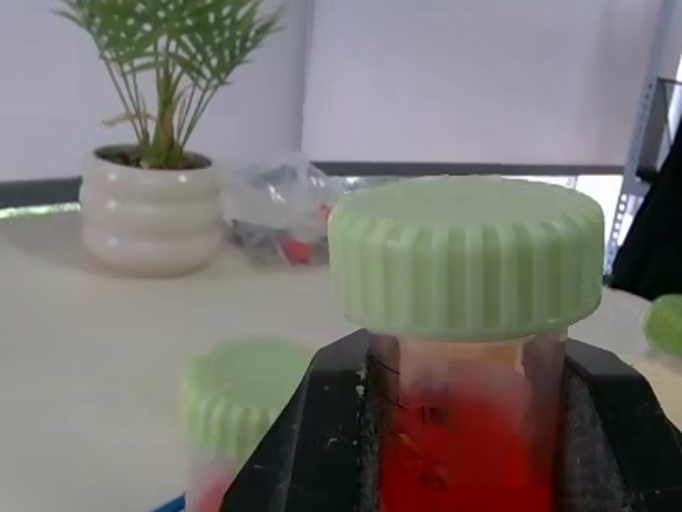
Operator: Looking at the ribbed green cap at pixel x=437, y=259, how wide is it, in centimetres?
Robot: 3.2
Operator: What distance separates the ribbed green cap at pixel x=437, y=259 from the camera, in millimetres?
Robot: 71
